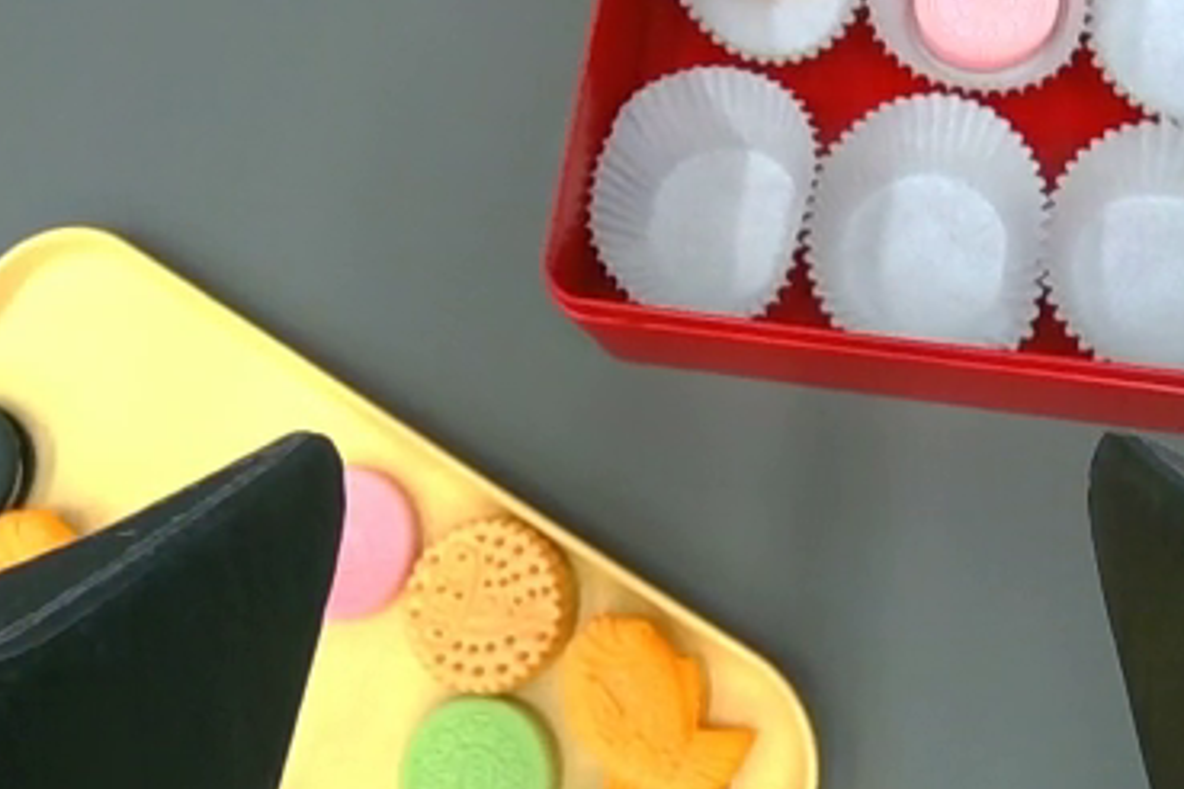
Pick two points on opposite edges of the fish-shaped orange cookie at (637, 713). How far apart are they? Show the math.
Real size ≈ 5.2 cm
Endpoints: (564, 685), (746, 755)
Apparent size = √((746 − 564)² + (755 − 685)²) = 195 px
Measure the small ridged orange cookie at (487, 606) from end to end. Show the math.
Real size ≈ 4.9 cm
Endpoints: (411, 645), (566, 568)
Apparent size = √((566 − 411)² + (645 − 568)²) = 173 px
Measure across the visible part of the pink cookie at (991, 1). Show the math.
Real size ≈ 4.4 cm
Endpoints: (916, 1), (1060, 1)
Apparent size = 1060 − 916 = 144 px
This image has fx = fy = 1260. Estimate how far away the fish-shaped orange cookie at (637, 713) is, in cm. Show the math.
Depth = focal length × real size ÷ apparent size = 1260 × 5.2 ÷ 195 = 33.6 cm
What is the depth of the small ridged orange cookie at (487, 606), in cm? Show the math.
Depth = focal length × real size ÷ apparent size = 1260 × 4.9 ÷ 173 = 35.7 cm
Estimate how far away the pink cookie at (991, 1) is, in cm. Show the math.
Depth = focal length × real size ÷ apparent size = 1260 × 4.4 ÷ 144 = 38.5 cm
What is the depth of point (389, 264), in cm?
39.7
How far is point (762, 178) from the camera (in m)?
0.38
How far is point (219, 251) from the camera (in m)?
0.41
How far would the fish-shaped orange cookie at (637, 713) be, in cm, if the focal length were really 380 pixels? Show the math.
Depth = focal length × real size ÷ apparent size = 380 × 5.2 ÷ 195 = 10.1 cm
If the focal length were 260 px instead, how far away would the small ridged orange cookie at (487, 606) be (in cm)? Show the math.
Depth = focal length × real size ÷ apparent size = 260 × 4.9 ÷ 173 = 7.4 cm
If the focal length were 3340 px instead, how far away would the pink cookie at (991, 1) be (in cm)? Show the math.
Depth = focal length × real size ÷ apparent size = 3340 × 4.4 ÷ 144 = 102.1 cm
